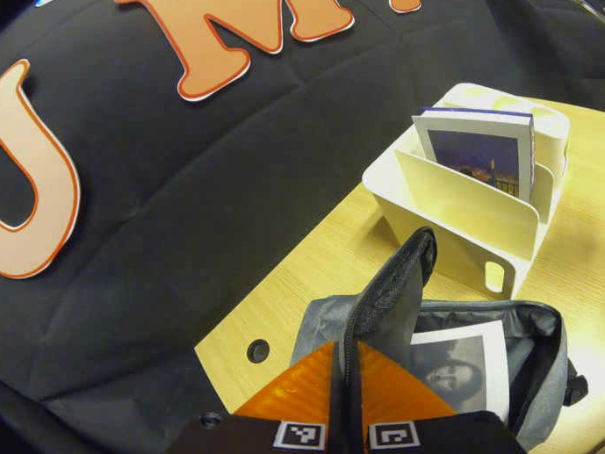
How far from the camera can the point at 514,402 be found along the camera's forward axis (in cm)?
20.1

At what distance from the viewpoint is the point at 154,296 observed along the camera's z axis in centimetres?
44.7

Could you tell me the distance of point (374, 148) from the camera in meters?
0.631

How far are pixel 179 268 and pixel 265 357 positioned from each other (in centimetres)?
24.7

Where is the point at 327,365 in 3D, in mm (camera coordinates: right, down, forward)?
(10, 70, 111)

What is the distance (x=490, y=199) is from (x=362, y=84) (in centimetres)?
38.9

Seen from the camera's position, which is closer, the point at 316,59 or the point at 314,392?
the point at 314,392

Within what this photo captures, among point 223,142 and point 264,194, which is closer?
point 223,142

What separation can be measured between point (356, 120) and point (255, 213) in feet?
1.012

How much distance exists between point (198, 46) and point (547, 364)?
662 mm

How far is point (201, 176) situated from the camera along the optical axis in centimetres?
41.0

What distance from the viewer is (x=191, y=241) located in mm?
454

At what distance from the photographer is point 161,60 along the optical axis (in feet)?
0.923

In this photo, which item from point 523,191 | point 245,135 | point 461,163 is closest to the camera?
point 523,191

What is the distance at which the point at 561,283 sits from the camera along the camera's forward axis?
27.6 cm

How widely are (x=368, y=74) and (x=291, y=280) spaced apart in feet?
1.740

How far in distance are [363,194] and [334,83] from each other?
0.295m

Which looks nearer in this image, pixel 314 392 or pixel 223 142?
pixel 314 392

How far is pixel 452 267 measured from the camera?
14.54 inches

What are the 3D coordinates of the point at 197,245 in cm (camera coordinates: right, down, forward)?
(-18.4, 3.5, 46.4)

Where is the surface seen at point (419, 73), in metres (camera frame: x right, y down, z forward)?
(0.292, -0.467, 0.591)

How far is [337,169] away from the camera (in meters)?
0.592

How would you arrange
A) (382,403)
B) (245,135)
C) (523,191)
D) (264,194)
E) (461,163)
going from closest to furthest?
(382,403)
(523,191)
(461,163)
(245,135)
(264,194)
